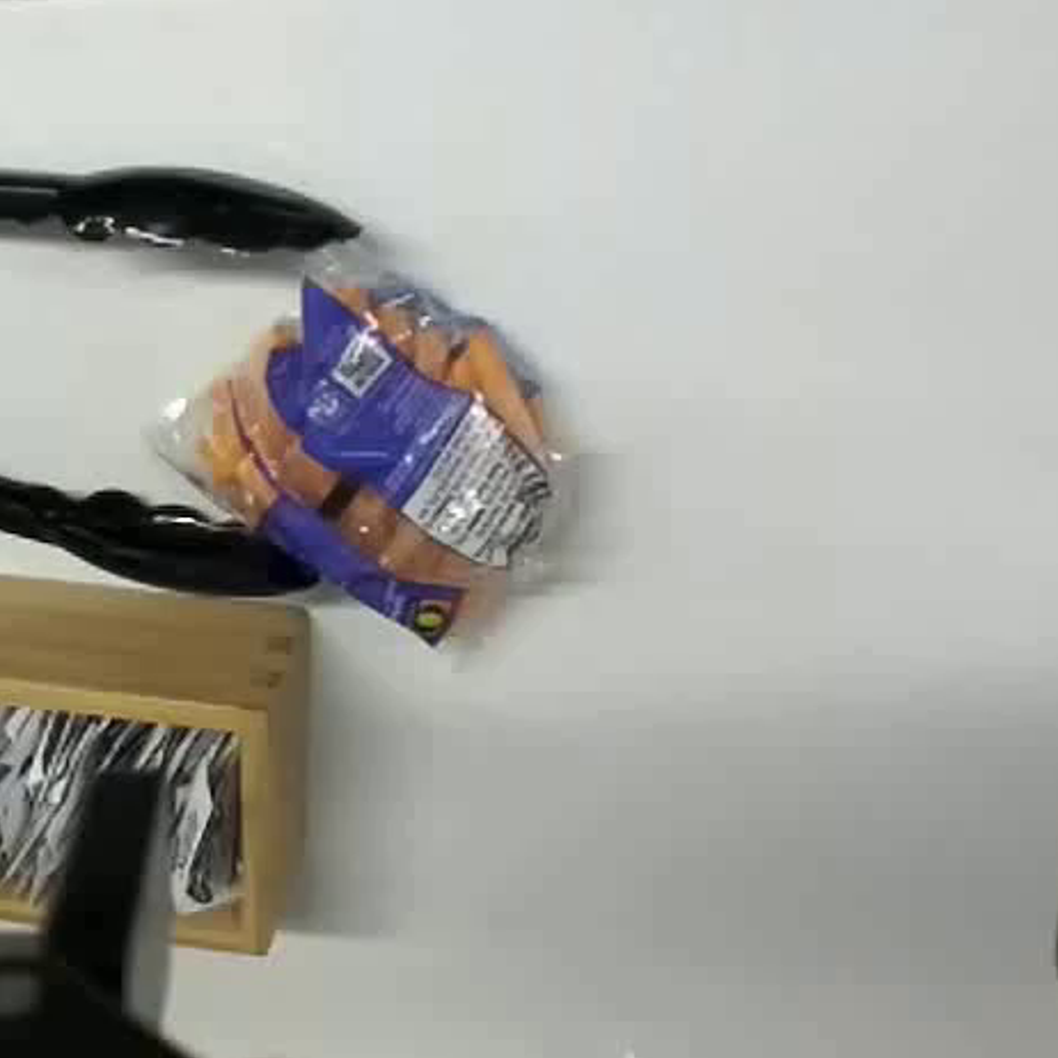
**gripper aperture needed for the plastic bag? Use a full sentence.**
For the plastic bag, the width is 9.2 centimeters.

**Say the depth of the plastic bag. Use a full sentence.**
Measured from the camera, the plastic bag is 43.6 centimeters away.

